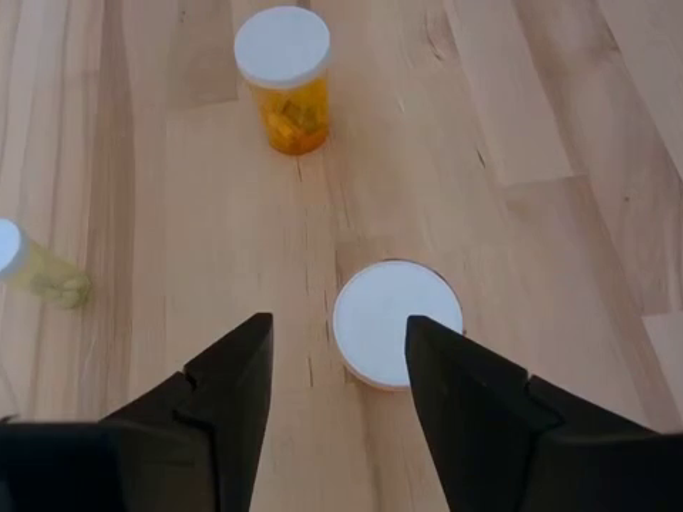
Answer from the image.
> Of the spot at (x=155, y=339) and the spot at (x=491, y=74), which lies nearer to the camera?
spot at (x=155, y=339)
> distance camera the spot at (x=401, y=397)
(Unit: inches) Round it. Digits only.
9
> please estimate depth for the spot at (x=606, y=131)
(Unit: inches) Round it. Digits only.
11
